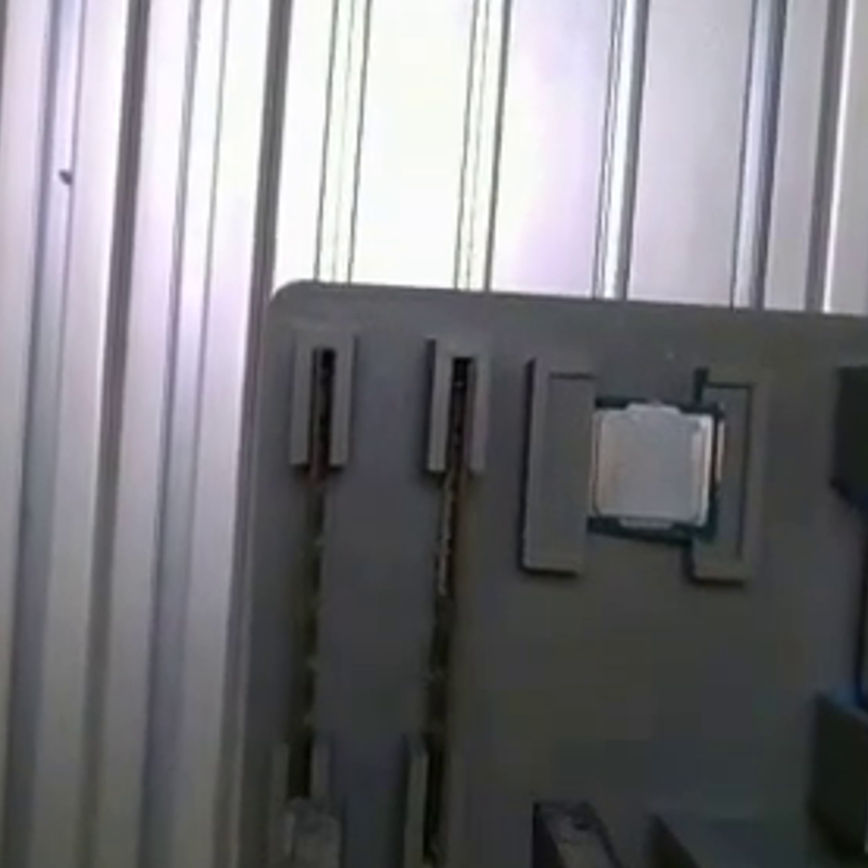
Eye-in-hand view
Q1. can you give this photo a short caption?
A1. a computer processor sits in a dark grey holder in front of a ridged metallic surface.

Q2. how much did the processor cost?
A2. i can't tell the price of the processor from a photo.

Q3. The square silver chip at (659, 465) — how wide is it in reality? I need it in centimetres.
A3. 3.2

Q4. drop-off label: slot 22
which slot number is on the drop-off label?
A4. the drop-off label says slot 22.

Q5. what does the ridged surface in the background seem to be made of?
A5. metal, probably aluminium

